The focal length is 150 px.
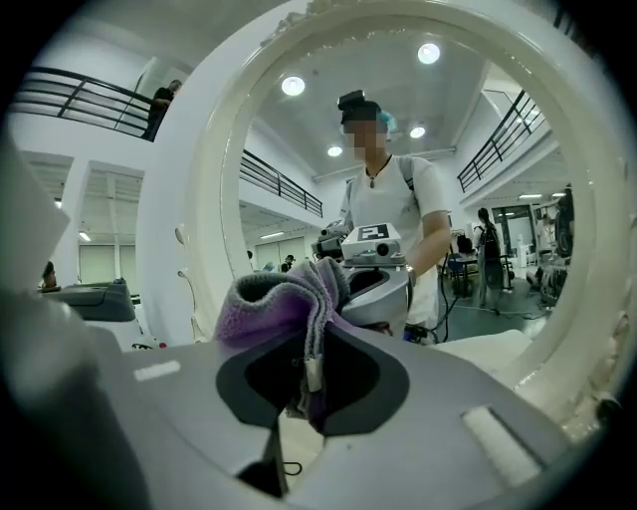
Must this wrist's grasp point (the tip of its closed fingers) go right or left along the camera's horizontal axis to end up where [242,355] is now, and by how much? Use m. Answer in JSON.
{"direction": "left", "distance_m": 0.028}

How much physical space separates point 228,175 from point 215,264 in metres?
0.131

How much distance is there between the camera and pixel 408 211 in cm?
50.9

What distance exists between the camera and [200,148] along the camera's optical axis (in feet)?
0.551

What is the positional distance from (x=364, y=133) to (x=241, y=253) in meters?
0.557

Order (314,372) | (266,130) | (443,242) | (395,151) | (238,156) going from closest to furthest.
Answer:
(314,372)
(238,156)
(443,242)
(266,130)
(395,151)

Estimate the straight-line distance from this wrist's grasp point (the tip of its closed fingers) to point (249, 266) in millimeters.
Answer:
125

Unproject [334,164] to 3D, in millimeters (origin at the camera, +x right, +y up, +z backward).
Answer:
(711, 3525, -5736)

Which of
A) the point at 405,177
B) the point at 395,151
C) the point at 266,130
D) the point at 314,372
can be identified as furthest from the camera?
the point at 395,151

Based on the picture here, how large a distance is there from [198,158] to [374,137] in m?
0.546

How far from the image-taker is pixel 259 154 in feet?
11.050

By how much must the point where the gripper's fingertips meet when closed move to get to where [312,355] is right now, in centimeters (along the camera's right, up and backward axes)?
(0.3, -1.5, 2.1)

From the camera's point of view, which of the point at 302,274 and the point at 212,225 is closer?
the point at 302,274

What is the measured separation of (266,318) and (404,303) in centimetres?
13.8

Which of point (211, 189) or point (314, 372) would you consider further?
point (211, 189)

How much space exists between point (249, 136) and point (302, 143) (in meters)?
1.962

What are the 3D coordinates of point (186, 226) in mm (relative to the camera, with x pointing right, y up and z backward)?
(-174, 31, -162)

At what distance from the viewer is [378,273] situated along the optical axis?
17.9 cm

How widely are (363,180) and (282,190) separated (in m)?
3.980

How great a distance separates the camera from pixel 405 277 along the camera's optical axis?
0.156m

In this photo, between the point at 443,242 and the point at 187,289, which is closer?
the point at 187,289

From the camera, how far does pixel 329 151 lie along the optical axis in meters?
5.008

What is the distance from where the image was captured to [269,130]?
11.872 feet

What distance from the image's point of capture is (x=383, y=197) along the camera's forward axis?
0.542 meters

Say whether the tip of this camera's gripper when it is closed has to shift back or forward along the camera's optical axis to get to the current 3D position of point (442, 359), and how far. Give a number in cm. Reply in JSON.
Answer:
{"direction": "back", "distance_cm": 5.8}

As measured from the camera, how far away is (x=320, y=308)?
96 mm

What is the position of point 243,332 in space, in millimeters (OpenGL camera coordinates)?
(-44, -48, -77)
